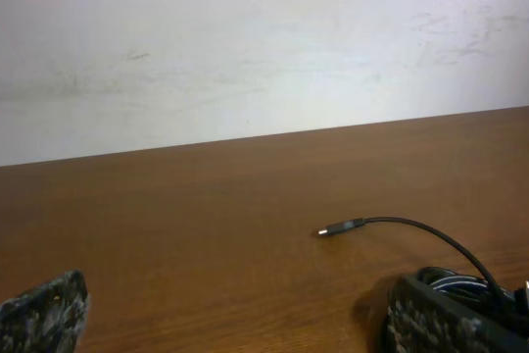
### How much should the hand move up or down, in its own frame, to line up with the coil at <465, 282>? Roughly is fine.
down 13 centimetres

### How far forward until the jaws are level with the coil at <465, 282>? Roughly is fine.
13 centimetres

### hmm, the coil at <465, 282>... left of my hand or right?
right

